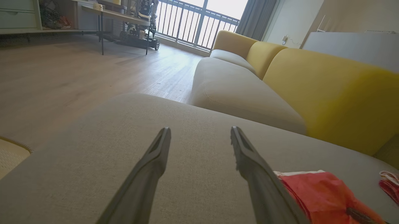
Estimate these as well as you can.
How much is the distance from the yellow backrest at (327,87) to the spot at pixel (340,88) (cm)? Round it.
7
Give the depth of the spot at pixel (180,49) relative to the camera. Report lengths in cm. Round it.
317
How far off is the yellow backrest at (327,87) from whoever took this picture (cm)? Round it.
72
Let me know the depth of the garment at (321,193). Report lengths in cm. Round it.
22
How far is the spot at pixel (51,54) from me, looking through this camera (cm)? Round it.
142
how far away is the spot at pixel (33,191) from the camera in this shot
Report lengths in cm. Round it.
18
